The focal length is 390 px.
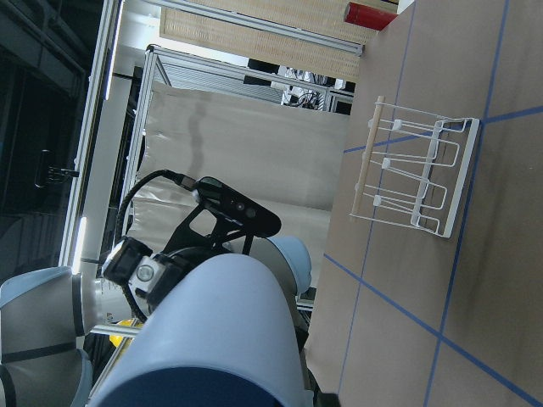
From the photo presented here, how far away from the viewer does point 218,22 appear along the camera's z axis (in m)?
1.853

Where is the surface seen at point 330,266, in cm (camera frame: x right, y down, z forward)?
(21.2, 23.3, 141.0)

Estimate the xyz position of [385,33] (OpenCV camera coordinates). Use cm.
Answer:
(37.0, -54.9, 127.0)

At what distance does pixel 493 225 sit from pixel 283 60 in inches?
61.09

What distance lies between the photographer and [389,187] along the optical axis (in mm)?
1048

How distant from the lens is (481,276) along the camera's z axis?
2.101 feet

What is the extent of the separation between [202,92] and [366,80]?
94.8cm

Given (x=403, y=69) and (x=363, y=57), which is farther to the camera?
(x=363, y=57)

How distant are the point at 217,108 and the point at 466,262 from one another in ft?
5.218

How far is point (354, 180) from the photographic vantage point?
52.39 inches

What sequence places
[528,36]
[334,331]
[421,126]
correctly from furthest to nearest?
[334,331], [421,126], [528,36]

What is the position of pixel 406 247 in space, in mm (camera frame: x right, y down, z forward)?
(311, 104, 901)

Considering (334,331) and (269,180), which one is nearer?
(334,331)

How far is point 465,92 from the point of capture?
2.546 feet

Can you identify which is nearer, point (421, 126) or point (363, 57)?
point (421, 126)

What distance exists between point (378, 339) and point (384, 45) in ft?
2.958

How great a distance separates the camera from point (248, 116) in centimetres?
203.8

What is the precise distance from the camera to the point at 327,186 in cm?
209.1

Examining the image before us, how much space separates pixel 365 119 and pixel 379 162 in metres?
0.243

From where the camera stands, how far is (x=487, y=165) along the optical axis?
26.51 inches

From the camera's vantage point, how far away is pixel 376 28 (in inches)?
52.93

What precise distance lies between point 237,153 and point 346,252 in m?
0.966

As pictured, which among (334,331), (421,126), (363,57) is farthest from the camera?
(363,57)
